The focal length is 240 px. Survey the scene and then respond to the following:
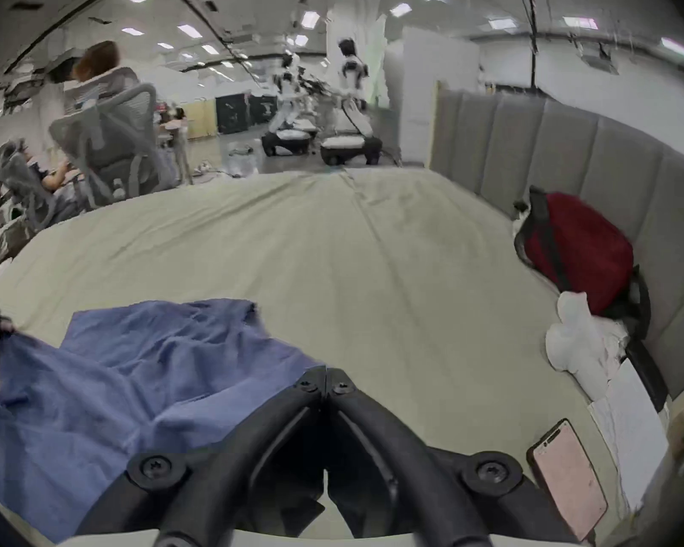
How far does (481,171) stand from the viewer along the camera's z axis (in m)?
0.616

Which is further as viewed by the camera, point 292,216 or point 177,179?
point 177,179

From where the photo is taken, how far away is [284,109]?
283.6cm

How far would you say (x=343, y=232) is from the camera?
0.468 metres

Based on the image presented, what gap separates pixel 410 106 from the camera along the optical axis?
2272 mm

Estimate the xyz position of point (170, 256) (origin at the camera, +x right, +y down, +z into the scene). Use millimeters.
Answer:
(-335, -31, 395)

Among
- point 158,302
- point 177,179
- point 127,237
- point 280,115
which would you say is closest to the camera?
point 158,302

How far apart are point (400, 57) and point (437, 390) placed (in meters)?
3.164

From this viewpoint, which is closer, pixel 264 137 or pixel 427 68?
pixel 427 68

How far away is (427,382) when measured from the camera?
0.770ft

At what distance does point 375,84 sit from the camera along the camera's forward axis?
2544 millimetres

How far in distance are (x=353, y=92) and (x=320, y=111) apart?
1.138 meters

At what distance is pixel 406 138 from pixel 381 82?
3.154ft

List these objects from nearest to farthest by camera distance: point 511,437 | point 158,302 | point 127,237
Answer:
1. point 511,437
2. point 158,302
3. point 127,237

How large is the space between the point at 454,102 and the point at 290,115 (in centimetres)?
308.1

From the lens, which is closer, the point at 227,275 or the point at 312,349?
the point at 312,349

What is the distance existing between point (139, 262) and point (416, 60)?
10.004ft

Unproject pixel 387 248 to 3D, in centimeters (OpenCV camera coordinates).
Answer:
(8.2, -4.5, 42.9)

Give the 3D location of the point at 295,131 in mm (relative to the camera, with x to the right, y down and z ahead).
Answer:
(-662, -2056, 3065)

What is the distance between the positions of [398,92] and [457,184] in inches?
95.55

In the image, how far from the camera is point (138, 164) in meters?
0.722

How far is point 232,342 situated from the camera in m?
0.257

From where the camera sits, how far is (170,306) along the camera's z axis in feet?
0.932
